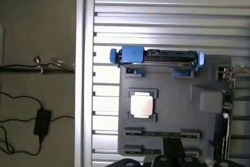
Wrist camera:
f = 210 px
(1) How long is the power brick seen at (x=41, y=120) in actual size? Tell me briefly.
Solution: Best guess, 0.19m.
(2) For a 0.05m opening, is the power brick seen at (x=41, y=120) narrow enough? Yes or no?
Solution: no
